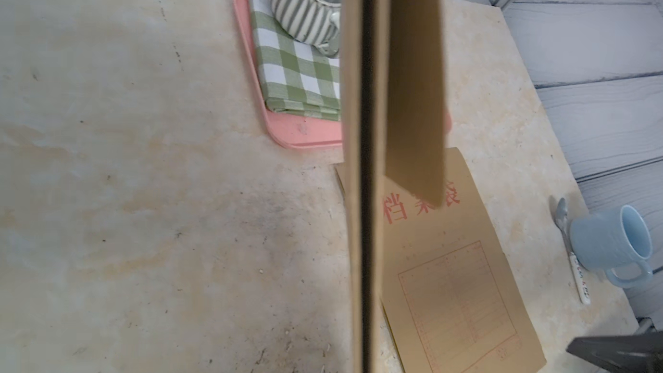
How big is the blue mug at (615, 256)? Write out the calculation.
Real size: about 14.5 cm
Opposite edges: (600, 211), (626, 287)
Apparent size = sqrt((626 - 600)^2 + (287 - 211)^2) = 80 px
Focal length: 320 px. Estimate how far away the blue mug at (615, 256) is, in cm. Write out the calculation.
Distance = focal length * real size / apparent size = 320 * 14.5 / 80 = 58.0 cm
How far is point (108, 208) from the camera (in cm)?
28.4
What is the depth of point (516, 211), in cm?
55.2
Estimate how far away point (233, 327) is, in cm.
30.3
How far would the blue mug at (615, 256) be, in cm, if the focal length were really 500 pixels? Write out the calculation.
Distance = focal length * real size / apparent size = 500 * 14.5 / 80 = 90.6 cm
